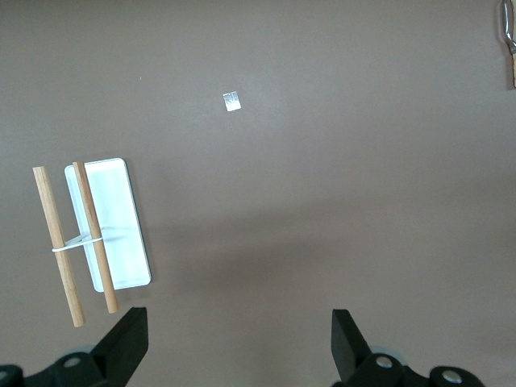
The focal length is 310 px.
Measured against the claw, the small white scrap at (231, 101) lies left.
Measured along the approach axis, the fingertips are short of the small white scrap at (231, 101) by 40 centimeters.
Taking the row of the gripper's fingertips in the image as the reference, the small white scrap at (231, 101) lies above it.
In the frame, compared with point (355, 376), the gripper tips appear higher.
